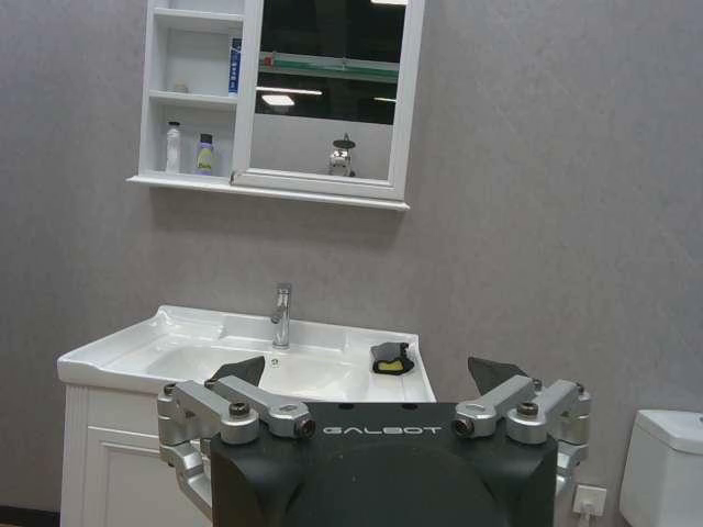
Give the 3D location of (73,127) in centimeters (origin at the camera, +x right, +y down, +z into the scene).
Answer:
(-83.9, -42.6, 130.3)

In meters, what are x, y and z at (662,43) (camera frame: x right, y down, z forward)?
(0.875, -0.618, 1.175)

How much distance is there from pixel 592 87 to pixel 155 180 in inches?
49.37

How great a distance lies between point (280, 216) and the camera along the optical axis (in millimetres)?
1289

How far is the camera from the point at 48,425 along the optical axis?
1410 mm

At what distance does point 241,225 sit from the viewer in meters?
1.299

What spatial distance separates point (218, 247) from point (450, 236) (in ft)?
2.308

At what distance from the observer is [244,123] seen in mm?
1156

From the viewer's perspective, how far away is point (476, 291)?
4.194ft

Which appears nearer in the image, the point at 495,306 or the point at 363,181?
the point at 363,181

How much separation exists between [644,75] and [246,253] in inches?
49.04

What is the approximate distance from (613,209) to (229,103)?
113.8 cm

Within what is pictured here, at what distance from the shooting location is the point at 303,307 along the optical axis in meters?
1.314

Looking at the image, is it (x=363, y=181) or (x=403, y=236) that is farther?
(x=403, y=236)

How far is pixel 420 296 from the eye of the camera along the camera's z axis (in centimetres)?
129.0

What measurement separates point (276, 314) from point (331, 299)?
0.676ft

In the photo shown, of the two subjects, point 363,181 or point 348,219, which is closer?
point 363,181

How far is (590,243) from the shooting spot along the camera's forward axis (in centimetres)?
124.2

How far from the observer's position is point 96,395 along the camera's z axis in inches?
35.35

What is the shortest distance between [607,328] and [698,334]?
255 mm

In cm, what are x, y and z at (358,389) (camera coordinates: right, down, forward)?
(3.0, 30.2, 105.3)
